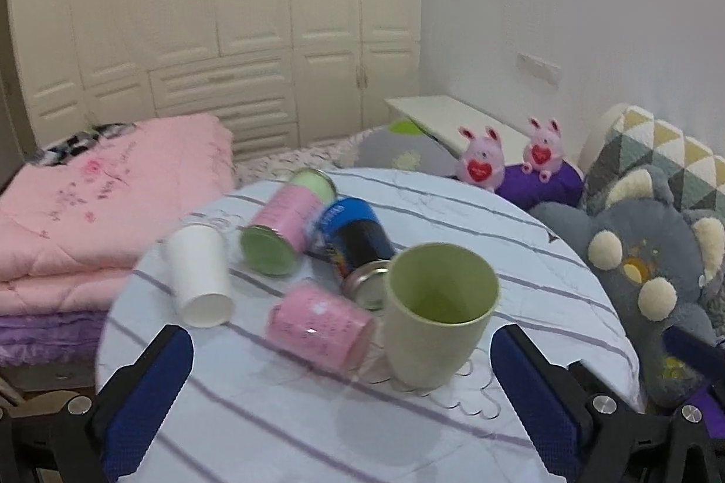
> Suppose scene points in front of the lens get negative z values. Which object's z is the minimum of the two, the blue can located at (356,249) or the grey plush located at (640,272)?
the grey plush
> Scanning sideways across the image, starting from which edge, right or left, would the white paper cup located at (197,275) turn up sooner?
left
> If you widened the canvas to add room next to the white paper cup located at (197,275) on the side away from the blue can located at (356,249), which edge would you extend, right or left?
left
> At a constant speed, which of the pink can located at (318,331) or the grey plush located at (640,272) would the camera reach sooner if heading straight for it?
the pink can
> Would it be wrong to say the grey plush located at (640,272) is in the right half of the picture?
no
